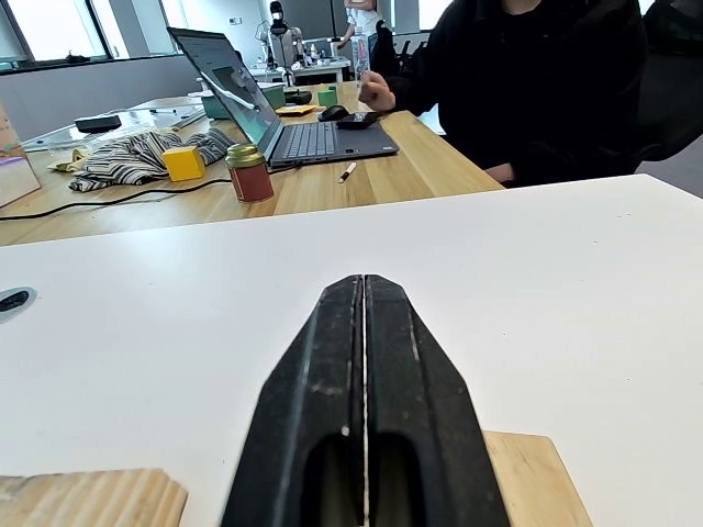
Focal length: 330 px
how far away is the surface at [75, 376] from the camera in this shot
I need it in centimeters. About 22.4 cm.
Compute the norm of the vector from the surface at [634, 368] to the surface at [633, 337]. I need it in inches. About 1.1 in.
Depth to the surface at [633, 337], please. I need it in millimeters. About 216 mm.
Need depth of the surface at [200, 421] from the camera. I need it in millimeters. About 189 mm.
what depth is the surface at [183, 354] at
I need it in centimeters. About 23.4 cm.
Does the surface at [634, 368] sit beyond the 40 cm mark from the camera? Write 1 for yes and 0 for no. 0
